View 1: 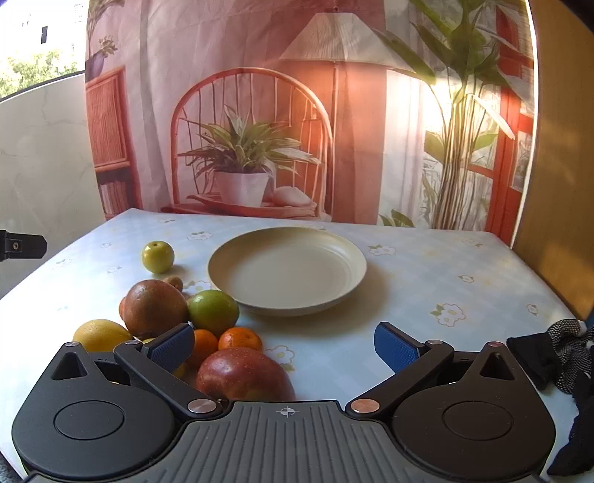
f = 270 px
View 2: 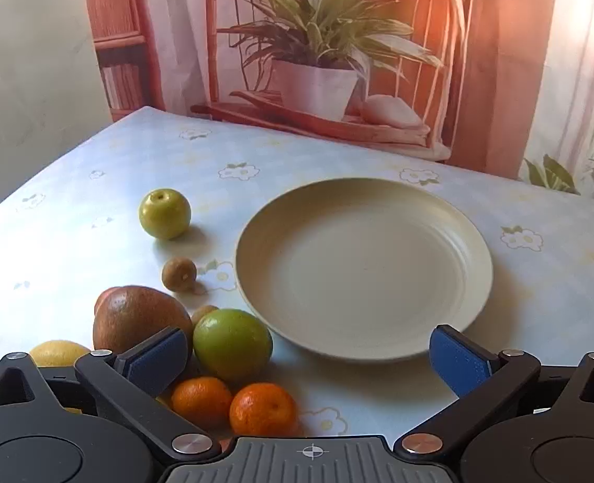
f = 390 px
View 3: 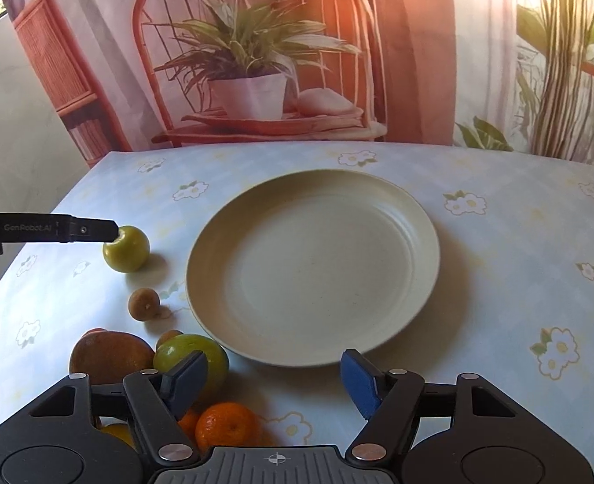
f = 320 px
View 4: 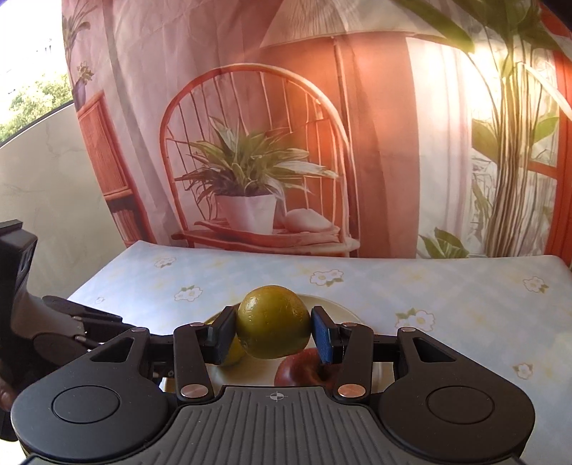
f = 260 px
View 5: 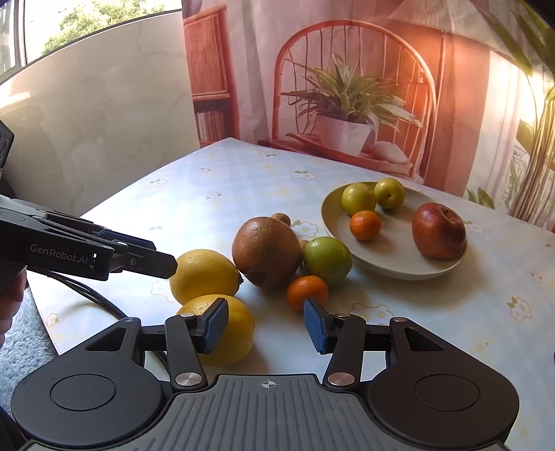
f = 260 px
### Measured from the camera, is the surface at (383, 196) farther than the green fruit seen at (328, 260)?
Yes.

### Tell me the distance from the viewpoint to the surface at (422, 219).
I'd estimate 0.243 m.

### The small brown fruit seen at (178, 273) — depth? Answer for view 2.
It's about 0.286 m away.

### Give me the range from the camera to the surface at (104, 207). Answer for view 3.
Close to 0.415 m.

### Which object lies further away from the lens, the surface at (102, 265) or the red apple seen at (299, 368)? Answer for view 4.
I think the surface at (102, 265).

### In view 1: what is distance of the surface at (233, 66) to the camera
Somewhere near 0.498 m.

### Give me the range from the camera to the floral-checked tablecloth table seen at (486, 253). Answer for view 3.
About 0.245 m.

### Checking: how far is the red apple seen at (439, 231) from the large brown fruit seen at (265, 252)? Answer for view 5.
Around 0.181 m.

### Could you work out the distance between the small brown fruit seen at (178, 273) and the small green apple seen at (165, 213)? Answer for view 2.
Approximately 0.067 m.

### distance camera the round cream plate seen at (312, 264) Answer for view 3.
Its depth is about 0.263 m.

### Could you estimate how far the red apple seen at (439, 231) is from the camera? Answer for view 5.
Its depth is about 0.227 m.

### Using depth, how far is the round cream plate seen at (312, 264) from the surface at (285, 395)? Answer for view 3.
It comes to 0.106 m.

